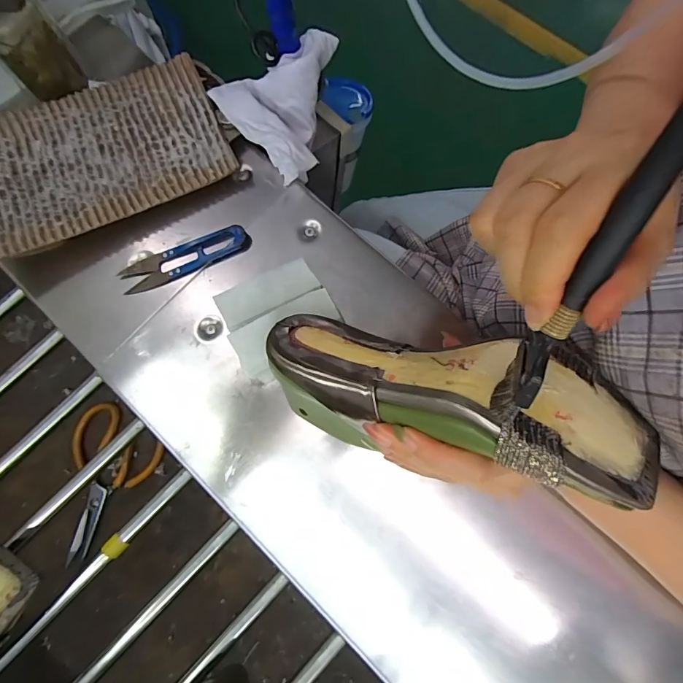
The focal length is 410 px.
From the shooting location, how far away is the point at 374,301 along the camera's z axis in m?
0.37

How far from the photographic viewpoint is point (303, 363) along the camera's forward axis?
0.26 meters

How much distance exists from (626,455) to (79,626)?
627mm

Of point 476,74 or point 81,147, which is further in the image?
point 81,147

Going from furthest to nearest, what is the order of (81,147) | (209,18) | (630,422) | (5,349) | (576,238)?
(209,18), (5,349), (81,147), (630,422), (576,238)

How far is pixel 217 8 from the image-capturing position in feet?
4.95

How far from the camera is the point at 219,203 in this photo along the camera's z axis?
389mm

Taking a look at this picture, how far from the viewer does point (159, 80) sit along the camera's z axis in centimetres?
38.4

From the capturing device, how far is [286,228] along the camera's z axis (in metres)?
0.38

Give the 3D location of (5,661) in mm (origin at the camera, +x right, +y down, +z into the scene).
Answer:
(-276, 263, 338)

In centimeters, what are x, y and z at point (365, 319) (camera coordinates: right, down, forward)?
(2.2, -2.0, 36.2)

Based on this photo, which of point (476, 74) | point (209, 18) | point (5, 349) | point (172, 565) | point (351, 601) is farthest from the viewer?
point (209, 18)

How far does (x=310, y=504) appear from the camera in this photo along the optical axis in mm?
809

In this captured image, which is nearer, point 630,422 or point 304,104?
point 630,422

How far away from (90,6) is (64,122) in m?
0.14

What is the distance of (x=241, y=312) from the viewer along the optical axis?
1.153 feet

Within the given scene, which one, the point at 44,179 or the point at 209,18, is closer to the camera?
the point at 44,179

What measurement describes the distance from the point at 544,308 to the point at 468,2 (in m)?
1.67

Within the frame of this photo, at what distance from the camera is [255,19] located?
0.35 m

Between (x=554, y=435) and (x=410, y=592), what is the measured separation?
30.90 inches

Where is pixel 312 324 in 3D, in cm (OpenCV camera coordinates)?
(-2.0, -1.2, 28.7)

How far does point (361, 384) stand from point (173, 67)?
361mm

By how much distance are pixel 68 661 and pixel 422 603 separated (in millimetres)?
610
